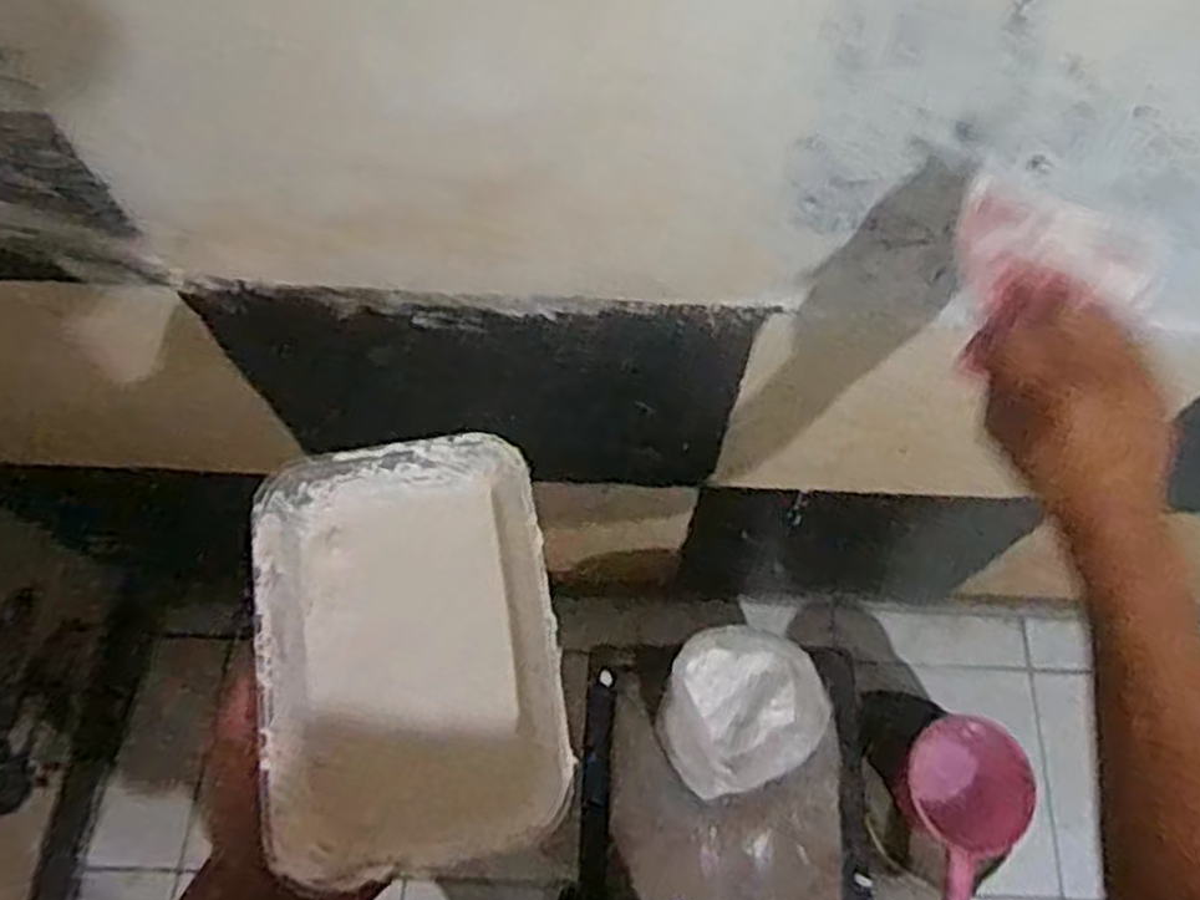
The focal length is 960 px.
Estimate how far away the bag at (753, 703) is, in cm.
97.9
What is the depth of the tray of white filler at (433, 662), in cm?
41.4
